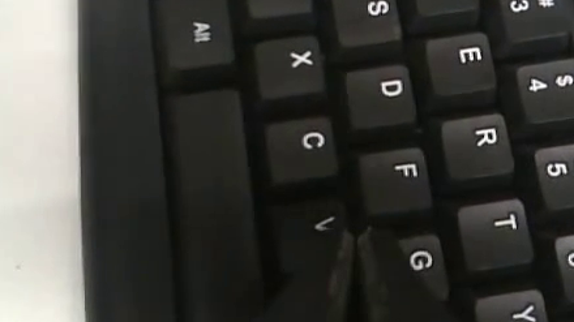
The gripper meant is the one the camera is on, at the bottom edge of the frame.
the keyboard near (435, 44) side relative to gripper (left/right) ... right
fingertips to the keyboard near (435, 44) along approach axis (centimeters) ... 4
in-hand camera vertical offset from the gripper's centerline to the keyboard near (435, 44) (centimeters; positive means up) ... 4
